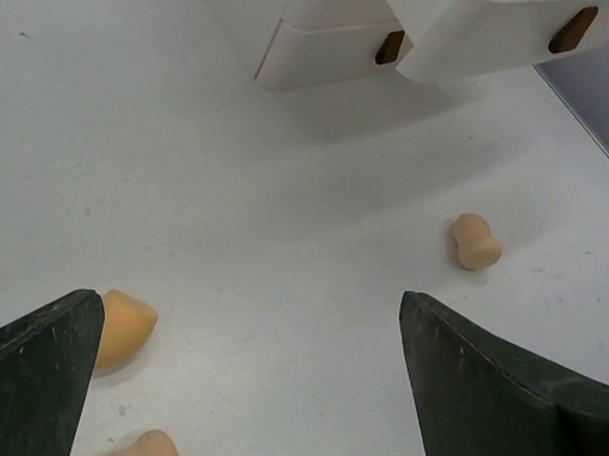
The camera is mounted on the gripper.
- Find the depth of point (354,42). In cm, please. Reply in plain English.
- The distance between the lens and point (354,42) is 53.5 cm.
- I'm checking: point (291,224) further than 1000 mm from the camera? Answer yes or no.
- No
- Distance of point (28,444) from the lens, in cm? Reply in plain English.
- Point (28,444) sits 10.4 cm from the camera.
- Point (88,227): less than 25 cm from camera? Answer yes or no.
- No
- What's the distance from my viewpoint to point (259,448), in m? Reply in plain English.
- Point (259,448) has a depth from the camera of 0.375 m.
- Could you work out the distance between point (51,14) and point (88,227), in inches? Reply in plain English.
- The actual distance between point (51,14) and point (88,227) is close to 8.6 in.
